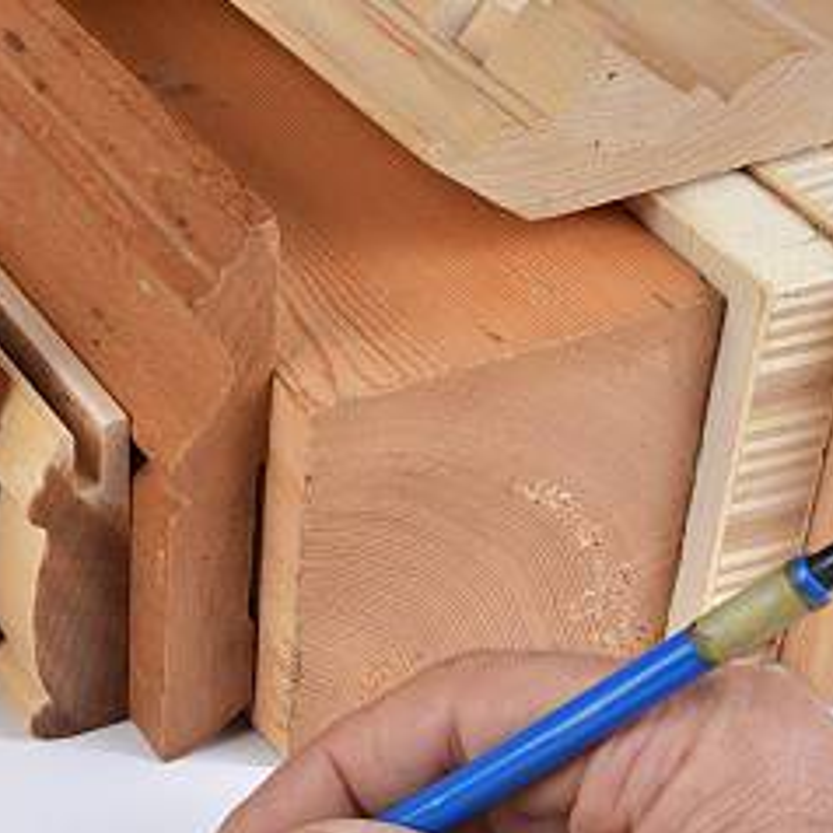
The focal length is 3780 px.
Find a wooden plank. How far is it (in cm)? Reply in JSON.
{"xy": [757, 379], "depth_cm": 69.0}
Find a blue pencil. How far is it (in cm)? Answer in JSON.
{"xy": [621, 698], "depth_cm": 61.6}
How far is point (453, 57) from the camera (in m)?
0.701
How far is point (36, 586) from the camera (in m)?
0.718
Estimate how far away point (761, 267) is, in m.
0.681
